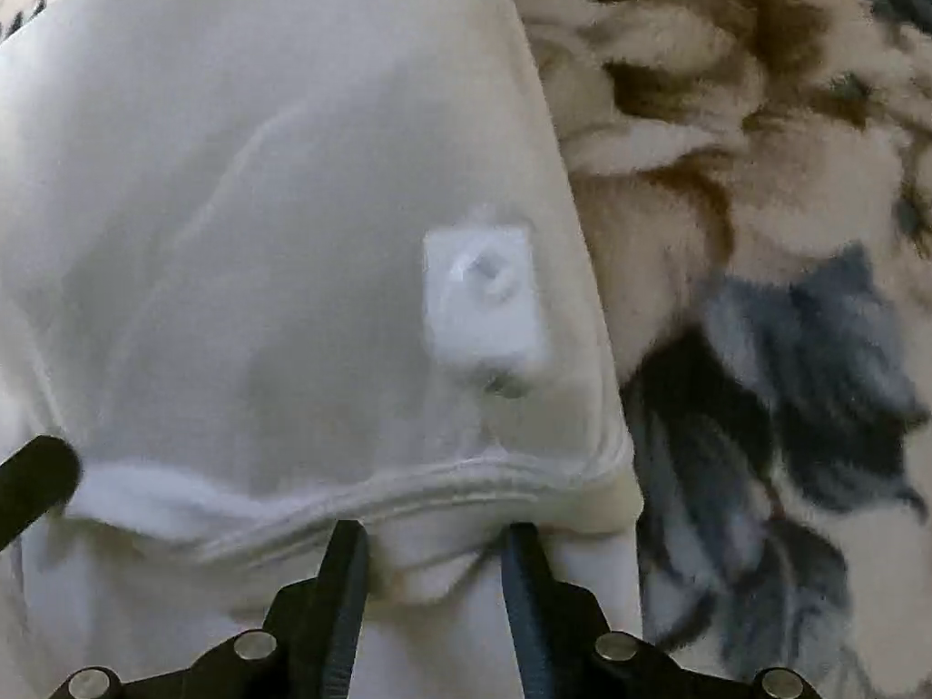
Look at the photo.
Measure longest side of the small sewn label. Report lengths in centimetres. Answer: I make the small sewn label about 3.3 centimeters.
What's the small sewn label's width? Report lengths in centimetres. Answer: roughly 2.3 centimeters
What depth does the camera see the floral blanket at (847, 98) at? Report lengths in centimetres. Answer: About 8.8 centimeters.
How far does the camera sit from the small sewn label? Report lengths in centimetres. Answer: Roughly 10.2 centimeters from the viewpoint.
